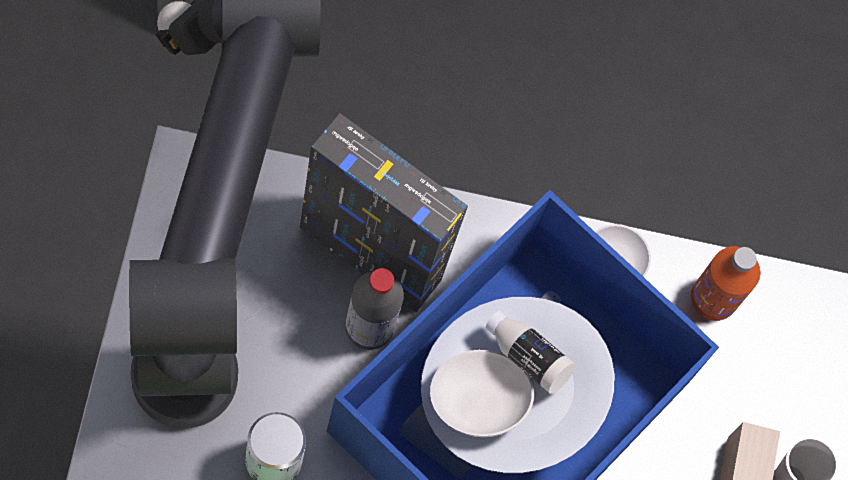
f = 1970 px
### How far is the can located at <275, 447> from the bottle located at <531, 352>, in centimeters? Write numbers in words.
Thirty-four centimetres.

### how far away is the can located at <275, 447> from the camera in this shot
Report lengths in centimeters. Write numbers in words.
Two hundred forty-seven centimetres.

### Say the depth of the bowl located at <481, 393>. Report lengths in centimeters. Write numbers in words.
Two hundred fifty-four centimetres.

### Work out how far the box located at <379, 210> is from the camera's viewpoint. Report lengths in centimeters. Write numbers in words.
Two hundred forty-five centimetres.

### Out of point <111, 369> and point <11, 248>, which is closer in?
Point <111, 369>.

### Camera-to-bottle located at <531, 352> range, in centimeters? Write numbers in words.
Two hundred forty-nine centimetres.

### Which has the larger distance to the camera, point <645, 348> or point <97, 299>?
Point <97, 299>.

